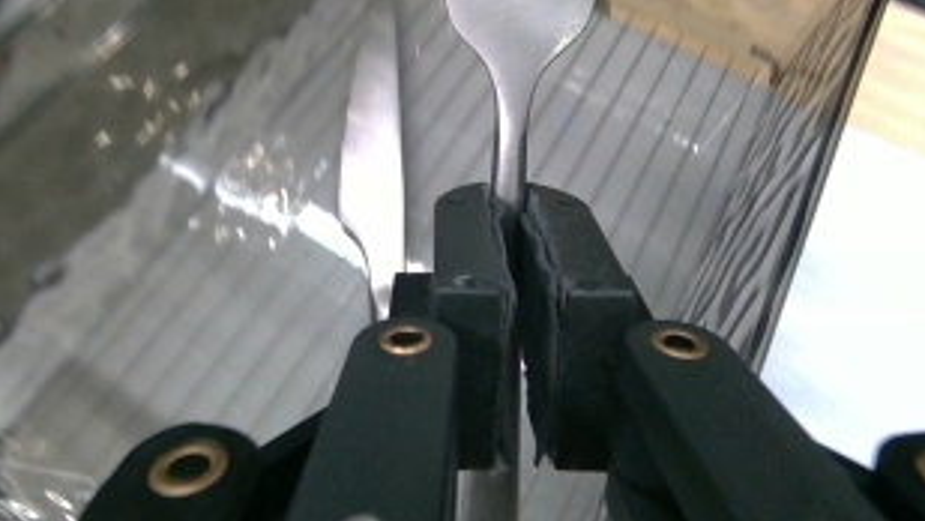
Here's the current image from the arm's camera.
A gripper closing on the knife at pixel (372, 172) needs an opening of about 0.019 m.
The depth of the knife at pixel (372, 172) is 0.216 m.
